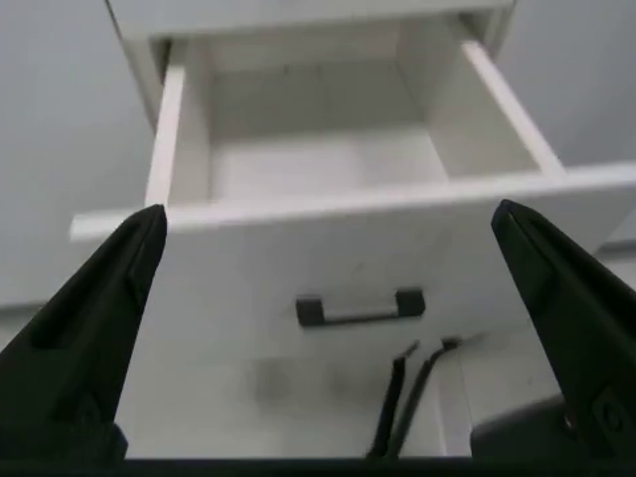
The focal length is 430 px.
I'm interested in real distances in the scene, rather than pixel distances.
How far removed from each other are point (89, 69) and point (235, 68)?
0.269 meters

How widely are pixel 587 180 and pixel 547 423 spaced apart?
37.5 cm

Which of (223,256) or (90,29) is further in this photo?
(90,29)

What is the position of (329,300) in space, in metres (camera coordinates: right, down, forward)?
(0.009, 0.050, 0.347)

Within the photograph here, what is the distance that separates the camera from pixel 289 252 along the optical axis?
292 mm

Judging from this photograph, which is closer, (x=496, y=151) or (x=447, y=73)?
(x=496, y=151)

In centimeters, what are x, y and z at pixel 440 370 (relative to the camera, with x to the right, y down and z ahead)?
(14.6, 15.8, 51.7)

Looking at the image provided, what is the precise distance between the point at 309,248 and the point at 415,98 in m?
0.405

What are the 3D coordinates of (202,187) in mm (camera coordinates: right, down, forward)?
(-127, -55, 469)

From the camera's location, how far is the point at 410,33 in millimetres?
596

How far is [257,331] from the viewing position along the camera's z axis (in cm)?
37.7

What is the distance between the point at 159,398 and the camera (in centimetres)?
69.5

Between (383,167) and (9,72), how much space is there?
15.96 inches

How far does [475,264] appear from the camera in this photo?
12.94 inches

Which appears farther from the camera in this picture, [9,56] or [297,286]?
[9,56]

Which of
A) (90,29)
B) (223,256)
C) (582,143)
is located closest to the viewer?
(223,256)

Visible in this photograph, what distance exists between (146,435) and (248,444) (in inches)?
6.41

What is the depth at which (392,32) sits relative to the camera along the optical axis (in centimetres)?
63.5

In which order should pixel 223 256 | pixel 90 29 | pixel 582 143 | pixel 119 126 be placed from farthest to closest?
1. pixel 582 143
2. pixel 119 126
3. pixel 90 29
4. pixel 223 256

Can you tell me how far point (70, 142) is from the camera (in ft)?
1.534

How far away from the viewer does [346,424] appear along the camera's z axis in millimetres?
681

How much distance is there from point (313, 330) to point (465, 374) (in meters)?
0.272

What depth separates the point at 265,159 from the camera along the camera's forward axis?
545 millimetres
